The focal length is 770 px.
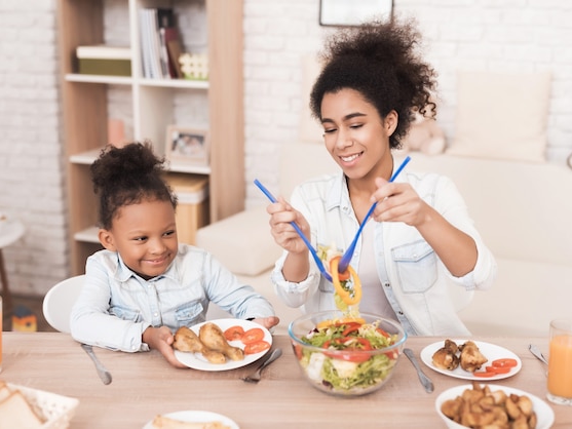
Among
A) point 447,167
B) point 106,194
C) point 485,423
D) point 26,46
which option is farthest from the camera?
point 26,46

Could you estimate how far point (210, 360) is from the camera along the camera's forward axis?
4.62ft

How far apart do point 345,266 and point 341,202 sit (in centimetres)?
49

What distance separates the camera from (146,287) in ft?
5.68

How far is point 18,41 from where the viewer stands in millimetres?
3874

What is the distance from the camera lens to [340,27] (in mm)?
3488

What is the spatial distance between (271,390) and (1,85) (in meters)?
3.14

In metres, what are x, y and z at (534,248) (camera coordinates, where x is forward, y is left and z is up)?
(3.15, -1.02, -0.14)

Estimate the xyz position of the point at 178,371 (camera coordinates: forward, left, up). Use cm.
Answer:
(140, 20, -29)

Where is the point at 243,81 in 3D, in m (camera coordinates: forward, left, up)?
(3.73, 0.21, 0.65)

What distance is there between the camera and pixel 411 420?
1225mm

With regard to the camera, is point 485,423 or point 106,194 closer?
point 485,423

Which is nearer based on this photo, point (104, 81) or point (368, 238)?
point (368, 238)

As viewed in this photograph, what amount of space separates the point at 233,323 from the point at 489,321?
1325mm

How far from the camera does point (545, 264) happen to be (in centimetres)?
308

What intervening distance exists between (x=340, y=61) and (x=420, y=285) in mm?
594

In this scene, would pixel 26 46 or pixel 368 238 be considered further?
pixel 26 46

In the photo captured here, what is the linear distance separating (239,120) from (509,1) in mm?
1345

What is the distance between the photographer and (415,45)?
2121mm

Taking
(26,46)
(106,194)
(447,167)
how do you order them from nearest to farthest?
(106,194) < (447,167) < (26,46)

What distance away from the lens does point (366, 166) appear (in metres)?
1.81

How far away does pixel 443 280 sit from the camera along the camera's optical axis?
1948 mm

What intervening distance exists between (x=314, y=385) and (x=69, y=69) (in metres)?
2.79
